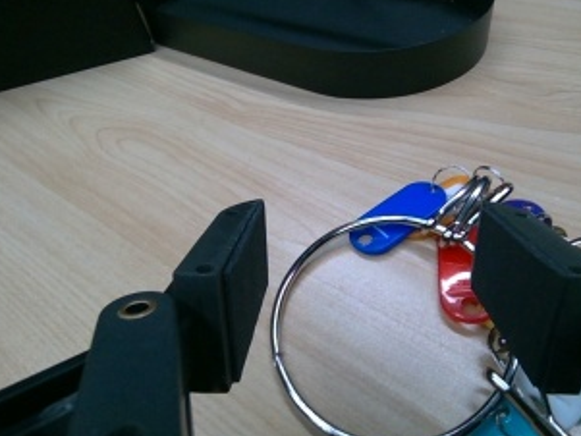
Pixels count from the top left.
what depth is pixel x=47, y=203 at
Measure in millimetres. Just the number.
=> 228
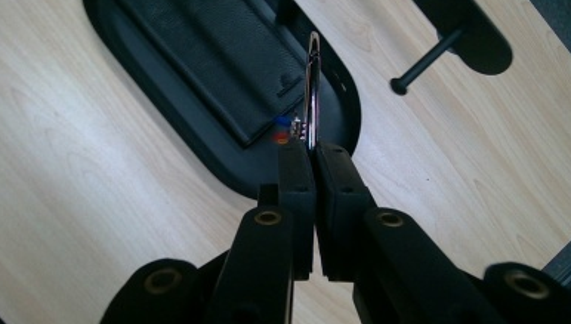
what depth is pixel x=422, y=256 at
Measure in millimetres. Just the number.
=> 61
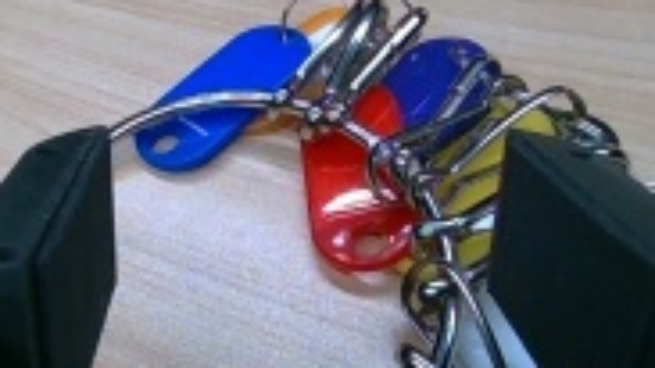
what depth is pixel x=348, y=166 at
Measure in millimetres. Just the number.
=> 156
